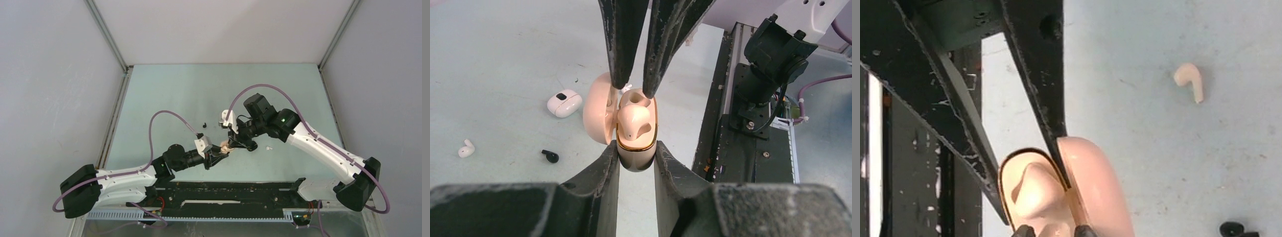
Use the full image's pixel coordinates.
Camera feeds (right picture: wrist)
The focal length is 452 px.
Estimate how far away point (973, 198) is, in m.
0.365
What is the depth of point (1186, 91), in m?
0.349
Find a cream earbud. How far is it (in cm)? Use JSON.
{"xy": [1186, 72], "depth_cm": 33.9}
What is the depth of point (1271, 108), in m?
0.344
